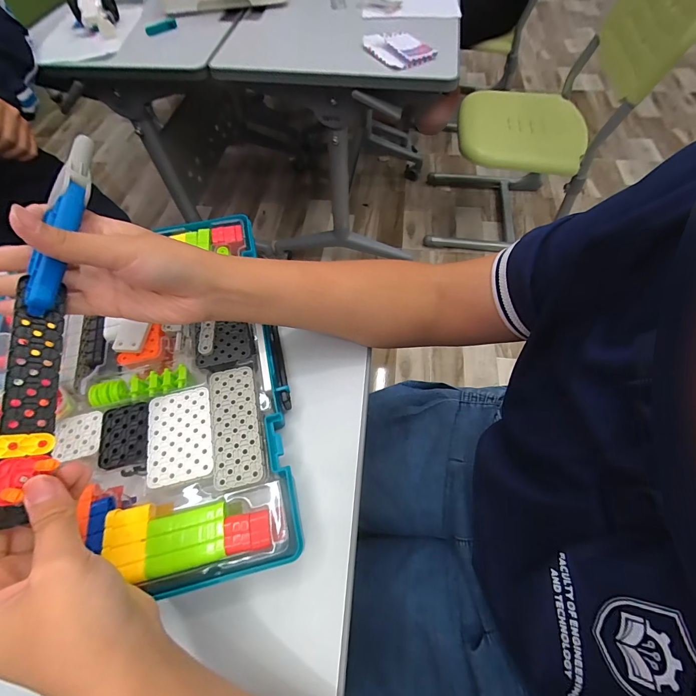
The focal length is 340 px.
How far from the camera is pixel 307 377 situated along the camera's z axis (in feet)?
1.13

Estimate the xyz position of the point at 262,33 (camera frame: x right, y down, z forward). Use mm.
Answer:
(-200, -735, 786)

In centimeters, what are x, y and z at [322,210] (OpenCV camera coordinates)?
(-10.2, -55.7, 136.4)

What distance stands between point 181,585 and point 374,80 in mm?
765

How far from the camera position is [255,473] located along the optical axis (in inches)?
10.35

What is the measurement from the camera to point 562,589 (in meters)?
0.22

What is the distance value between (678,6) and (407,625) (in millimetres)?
1235

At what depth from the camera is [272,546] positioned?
0.24 m

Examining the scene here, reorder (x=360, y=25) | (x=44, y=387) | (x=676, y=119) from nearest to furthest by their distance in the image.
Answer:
(x=44, y=387), (x=360, y=25), (x=676, y=119)

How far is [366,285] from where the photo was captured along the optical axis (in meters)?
0.31

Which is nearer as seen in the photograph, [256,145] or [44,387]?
[44,387]

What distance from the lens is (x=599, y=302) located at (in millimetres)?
224

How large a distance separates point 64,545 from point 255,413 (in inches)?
5.49

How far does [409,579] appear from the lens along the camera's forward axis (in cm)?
38.6

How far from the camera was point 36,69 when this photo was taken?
0.67 meters

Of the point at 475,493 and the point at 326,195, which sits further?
the point at 326,195

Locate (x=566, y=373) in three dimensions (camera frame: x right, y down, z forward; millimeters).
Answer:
(162, 19, 250)

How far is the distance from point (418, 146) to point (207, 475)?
1.50 meters

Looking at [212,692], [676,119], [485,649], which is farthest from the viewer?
[676,119]

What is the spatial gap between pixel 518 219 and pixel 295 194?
2.915 feet

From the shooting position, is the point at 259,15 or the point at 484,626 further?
the point at 259,15

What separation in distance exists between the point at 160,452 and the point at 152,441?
0.041 feet

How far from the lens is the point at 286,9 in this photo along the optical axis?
2.470 feet
